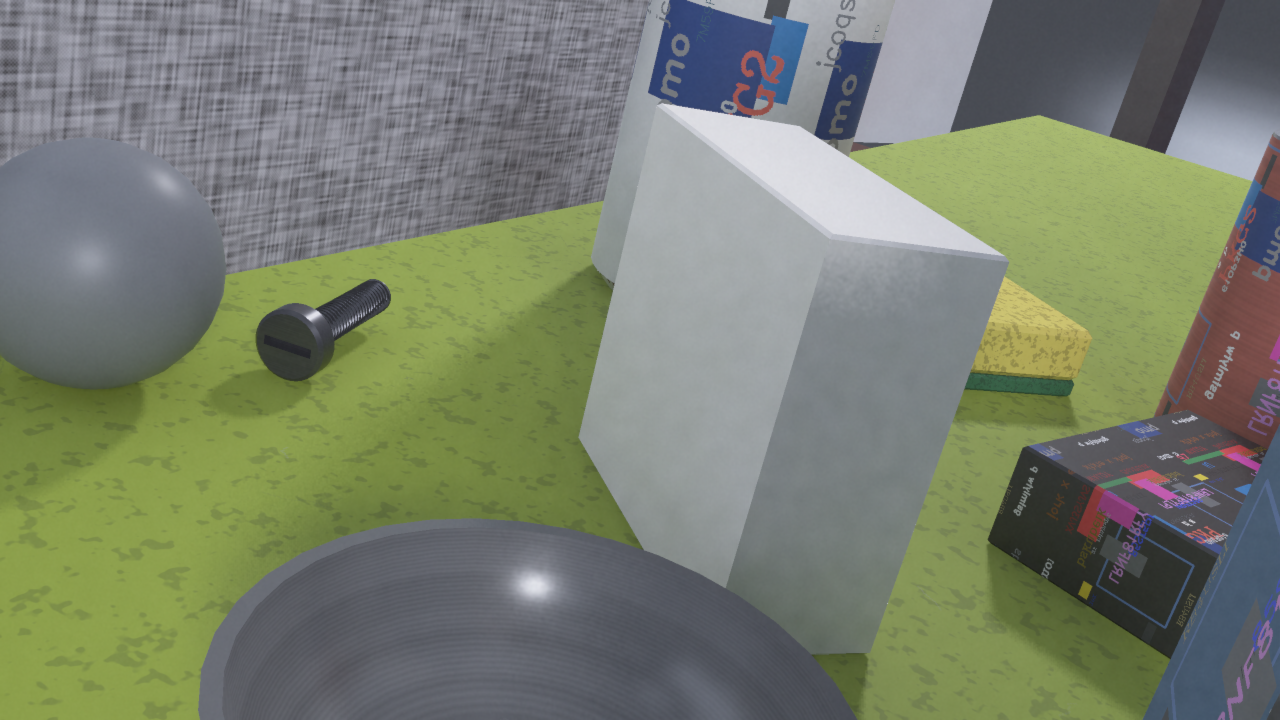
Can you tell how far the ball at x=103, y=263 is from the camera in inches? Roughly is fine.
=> About 10 inches
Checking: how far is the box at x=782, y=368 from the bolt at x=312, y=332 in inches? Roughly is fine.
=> About 5 inches
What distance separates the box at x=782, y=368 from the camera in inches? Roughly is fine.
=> About 9 inches
